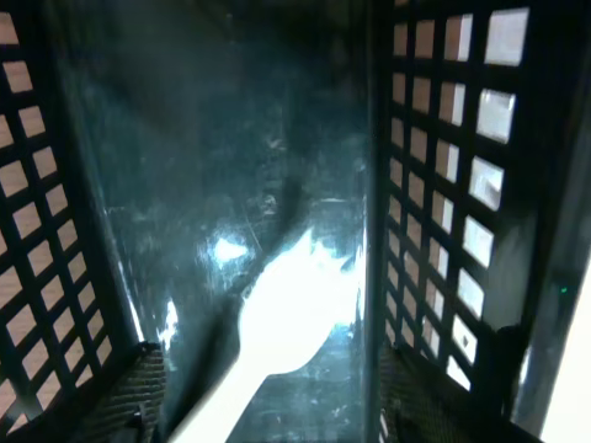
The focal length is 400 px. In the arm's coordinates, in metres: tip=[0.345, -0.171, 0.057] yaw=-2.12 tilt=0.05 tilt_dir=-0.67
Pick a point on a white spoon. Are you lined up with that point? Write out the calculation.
White spoon: at (288, 319)
Where the gripper would land: (262, 244)
Error right in the image ≈ 0.011 m
Error up in the image ≈ -0.035 m
Image right, in the arm's axes = (cos(yaw), sin(yaw)) = (cos(-2.12), sin(-2.12)) = (-0.522, -0.853)
Image up, in the arm's axes = (-sin(yaw), cos(yaw)) = (0.853, -0.522)
Move = error right * image right + error up * image up = 0.011 * (-0.522, -0.853) + (-0.035) * (0.853, -0.522) = (-0.036, 0.009) m
New position = tip + move = (0.345, -0.171) + (-0.036, 0.009) = (0.309, -0.162) m
Distance to move = sqrt((-0.036)^2 + 0.009^2) = 0.037 m
Lined up (within 0.02 m)? 0.037 >= 0.02, so no
